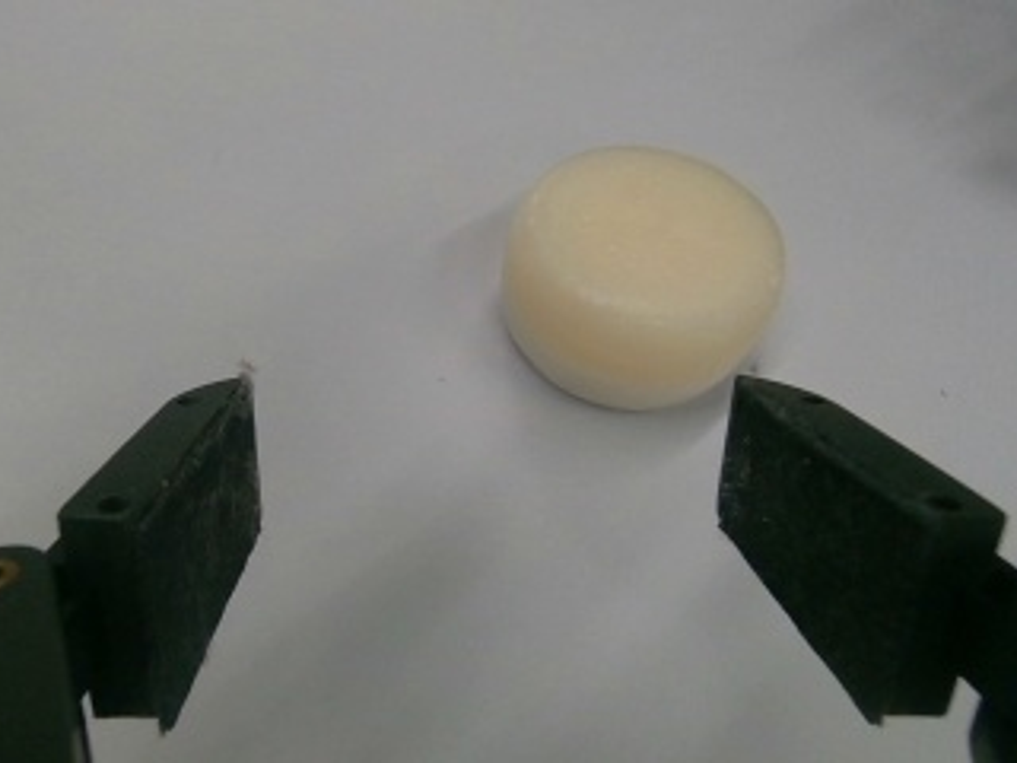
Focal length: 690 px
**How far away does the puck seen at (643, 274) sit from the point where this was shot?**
15.4 centimeters

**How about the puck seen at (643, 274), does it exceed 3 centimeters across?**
yes

